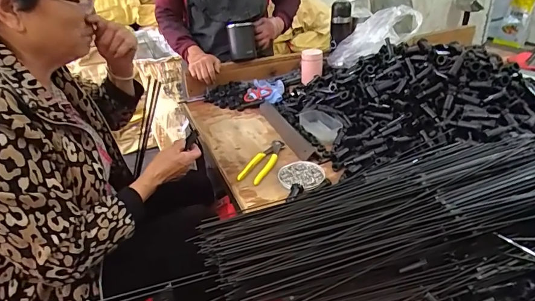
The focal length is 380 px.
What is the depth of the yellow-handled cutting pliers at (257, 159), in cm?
83.1
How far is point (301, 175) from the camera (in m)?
0.769
